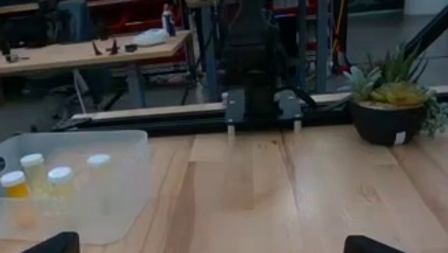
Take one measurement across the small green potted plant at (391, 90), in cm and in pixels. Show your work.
Real span ≈ 12.3 cm
Edge pixels: (379, 59), (410, 138)
Apparent span = √((410 - 379)² + (138 - 59)²) = 85 px
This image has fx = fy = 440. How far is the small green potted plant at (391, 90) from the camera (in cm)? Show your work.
Distance from the camera = focal length × real span / apparent span = 440 × 12.3 / 85 = 63.7 cm
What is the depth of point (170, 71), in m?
3.77
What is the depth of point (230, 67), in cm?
70.9
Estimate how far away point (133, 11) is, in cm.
382.7
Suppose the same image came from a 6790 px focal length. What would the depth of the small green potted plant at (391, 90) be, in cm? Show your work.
Distance from the camera = focal length × real span / apparent span = 6790 × 12.3 / 85 = 982.6 cm
